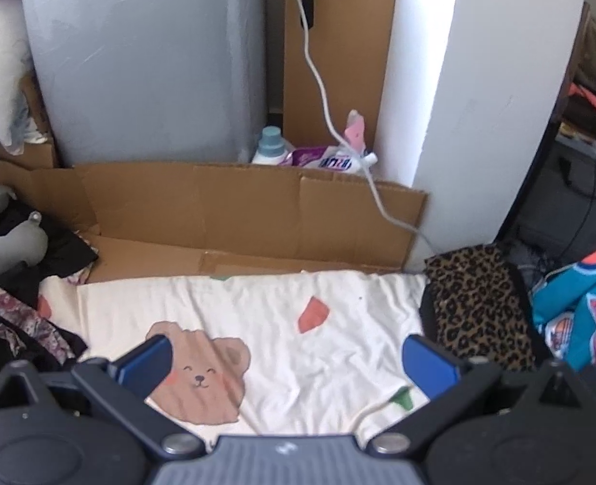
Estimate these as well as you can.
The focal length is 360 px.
1. Which is the far one, the point at [162, 430] or the point at [399, 45]?
A. the point at [399, 45]
B. the point at [162, 430]
A.
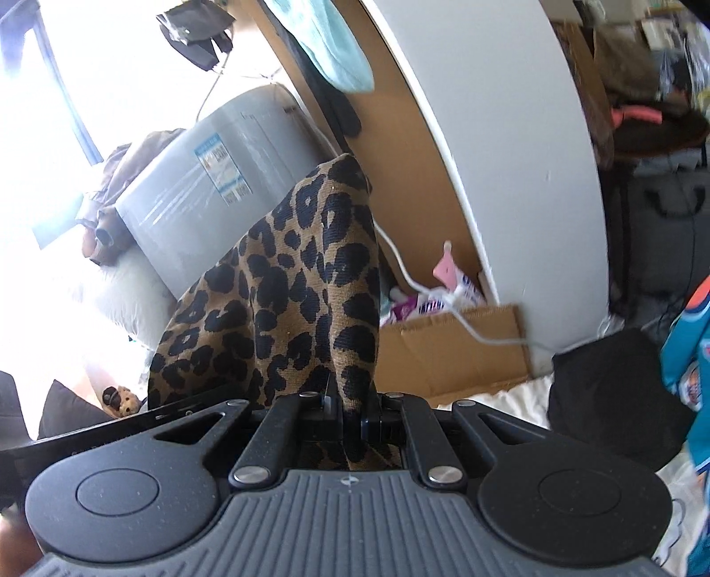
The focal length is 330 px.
2. Which is the far one, the point at [518, 286] or the point at [143, 132]?
A. the point at [143, 132]
B. the point at [518, 286]
A.
